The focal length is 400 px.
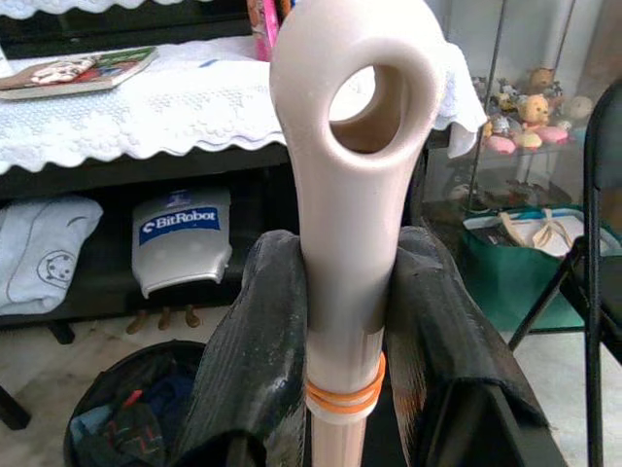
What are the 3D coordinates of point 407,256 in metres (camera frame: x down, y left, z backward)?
(0.005, -0.020, -0.083)

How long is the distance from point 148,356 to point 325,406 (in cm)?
70.2

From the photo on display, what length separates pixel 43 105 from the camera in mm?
530

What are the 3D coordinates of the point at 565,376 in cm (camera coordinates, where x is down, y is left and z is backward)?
(32.5, -56.4, -88.1)

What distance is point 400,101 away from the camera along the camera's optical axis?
67mm

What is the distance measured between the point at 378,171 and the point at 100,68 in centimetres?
65.4

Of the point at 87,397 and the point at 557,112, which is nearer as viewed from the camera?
the point at 87,397

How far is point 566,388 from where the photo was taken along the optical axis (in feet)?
2.814

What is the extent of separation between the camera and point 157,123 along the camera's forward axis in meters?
0.546

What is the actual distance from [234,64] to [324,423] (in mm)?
549

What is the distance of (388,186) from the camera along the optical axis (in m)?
0.067

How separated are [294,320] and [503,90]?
1171 millimetres

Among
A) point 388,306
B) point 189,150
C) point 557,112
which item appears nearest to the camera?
point 388,306

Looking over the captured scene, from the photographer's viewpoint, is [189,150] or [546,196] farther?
[546,196]

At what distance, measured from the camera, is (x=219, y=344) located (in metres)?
0.064

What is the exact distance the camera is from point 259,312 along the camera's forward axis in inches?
2.60

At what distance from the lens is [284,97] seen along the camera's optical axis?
63mm

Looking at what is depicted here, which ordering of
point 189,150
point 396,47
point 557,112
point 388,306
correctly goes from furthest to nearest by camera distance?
point 557,112, point 189,150, point 388,306, point 396,47

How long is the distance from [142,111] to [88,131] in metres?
0.082

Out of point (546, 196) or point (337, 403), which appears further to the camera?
point (546, 196)

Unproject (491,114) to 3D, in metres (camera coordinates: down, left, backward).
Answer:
(-0.296, -0.452, -1.004)

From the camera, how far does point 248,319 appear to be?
2.56 inches

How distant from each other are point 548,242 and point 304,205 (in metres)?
0.982
